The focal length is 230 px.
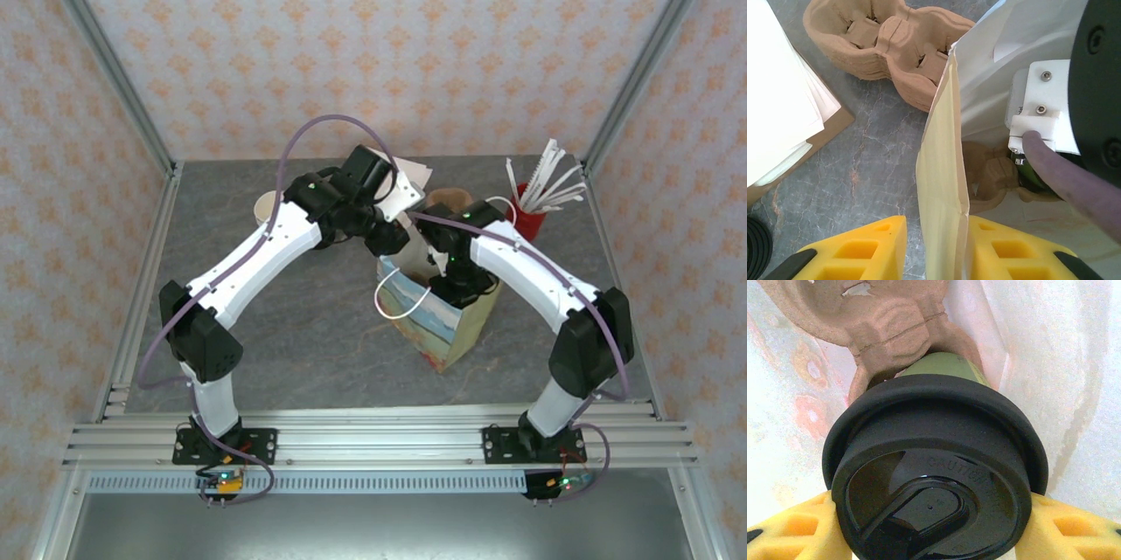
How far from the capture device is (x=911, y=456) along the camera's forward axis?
0.228ft

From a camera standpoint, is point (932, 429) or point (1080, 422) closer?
point (932, 429)

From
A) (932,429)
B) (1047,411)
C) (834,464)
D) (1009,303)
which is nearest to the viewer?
(932,429)

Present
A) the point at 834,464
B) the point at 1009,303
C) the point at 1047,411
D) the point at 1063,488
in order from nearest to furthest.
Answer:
the point at 834,464
the point at 1009,303
the point at 1047,411
the point at 1063,488

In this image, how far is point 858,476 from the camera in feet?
0.241

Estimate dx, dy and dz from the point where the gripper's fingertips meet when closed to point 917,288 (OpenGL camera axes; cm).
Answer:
(-1.3, 12.1, -5.7)

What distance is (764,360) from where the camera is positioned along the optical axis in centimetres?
18.9

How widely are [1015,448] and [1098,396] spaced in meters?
0.194

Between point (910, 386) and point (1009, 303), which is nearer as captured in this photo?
point (910, 386)

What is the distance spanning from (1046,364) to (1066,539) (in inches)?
6.86

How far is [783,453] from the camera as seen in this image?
0.238 m

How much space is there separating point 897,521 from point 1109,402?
0.236 meters

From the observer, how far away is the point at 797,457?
9.50 inches

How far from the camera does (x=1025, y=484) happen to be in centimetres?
6.8

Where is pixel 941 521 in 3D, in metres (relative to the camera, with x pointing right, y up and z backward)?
(0.002, -0.038, -0.084)

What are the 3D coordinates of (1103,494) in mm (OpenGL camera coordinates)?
(213, -98, -289)

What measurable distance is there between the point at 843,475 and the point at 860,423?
19 mm

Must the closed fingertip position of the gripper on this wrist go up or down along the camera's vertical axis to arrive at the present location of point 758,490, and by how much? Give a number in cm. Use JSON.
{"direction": "down", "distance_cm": 4.8}

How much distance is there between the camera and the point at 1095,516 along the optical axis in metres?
0.069

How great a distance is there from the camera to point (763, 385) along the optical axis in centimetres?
20.0

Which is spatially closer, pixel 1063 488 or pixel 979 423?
pixel 979 423

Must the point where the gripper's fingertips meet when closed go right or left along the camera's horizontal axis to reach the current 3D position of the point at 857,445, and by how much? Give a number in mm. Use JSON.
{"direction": "left", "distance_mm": 24}

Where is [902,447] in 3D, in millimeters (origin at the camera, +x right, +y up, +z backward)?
(-9, -8, -63)

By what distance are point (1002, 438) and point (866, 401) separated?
0.046 m

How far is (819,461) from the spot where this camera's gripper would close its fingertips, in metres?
0.198

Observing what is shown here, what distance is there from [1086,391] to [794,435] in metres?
0.288

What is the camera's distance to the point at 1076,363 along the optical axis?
0.659ft
